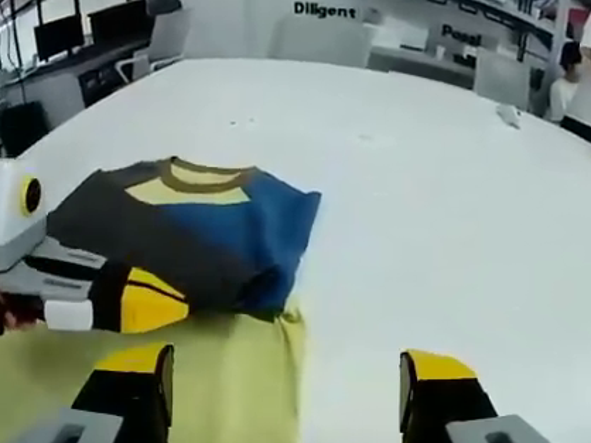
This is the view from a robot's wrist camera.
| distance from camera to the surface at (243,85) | 27.4 in |
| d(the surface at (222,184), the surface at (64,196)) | 9.6 in |
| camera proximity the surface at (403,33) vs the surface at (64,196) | the surface at (64,196) |
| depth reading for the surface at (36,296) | 4.7 in |
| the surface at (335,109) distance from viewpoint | 22.7 in |
